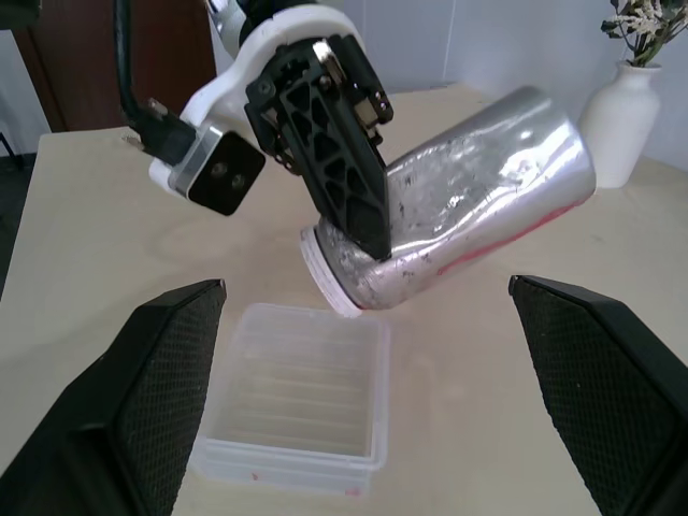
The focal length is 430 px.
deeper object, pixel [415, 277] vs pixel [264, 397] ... Pixel [264, 397].
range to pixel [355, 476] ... 0.223 m.
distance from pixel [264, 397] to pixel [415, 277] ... 0.149 m.
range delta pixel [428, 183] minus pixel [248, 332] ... -0.149 m.
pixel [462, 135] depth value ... 0.163 m.
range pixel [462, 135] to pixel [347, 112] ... 0.046 m.
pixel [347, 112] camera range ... 0.164 m.
